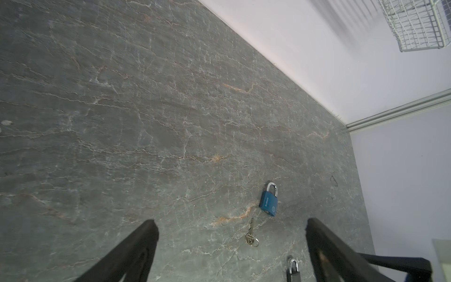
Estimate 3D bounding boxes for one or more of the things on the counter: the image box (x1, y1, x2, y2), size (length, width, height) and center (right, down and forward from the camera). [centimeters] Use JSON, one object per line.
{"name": "blue padlock", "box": [259, 182, 278, 216], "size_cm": [5.4, 3.7, 1.6], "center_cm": [9.0, 11.5, 33.5]}

